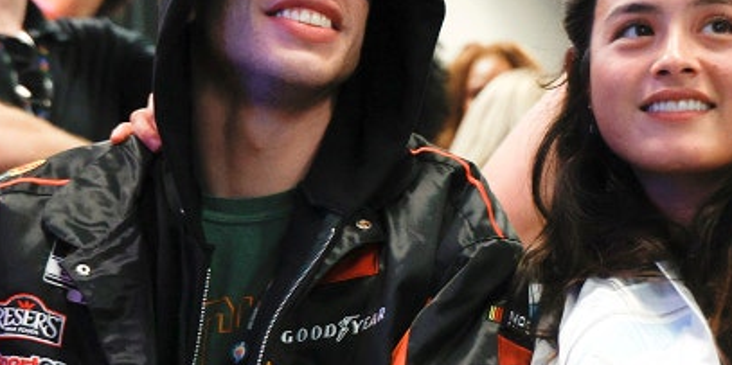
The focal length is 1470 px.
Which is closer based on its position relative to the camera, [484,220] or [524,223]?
[484,220]

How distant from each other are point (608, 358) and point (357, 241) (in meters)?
0.43

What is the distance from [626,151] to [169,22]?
27.2 inches

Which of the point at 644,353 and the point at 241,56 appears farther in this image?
the point at 241,56

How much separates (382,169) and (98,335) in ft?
1.54

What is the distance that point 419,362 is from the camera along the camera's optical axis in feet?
6.35

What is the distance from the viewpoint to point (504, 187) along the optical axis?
2523 mm

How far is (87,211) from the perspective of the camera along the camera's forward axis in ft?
6.74

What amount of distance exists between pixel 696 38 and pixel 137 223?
0.81 meters

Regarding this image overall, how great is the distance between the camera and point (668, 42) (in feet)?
6.23

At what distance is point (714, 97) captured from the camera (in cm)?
189

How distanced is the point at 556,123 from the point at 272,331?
1.74 feet

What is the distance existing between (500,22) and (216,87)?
297 centimetres

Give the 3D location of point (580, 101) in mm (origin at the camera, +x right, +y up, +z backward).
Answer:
(311, 118, -2124)

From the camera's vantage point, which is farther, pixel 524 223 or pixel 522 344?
pixel 524 223

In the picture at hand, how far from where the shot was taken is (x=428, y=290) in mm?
2022

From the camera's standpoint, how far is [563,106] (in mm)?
2162

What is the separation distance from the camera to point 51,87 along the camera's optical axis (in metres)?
3.01

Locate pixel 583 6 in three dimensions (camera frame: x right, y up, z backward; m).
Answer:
(0.31, 0.25, -2.09)

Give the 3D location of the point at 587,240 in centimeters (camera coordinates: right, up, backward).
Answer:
(30, -8, -200)

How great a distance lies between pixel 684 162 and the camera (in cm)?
189
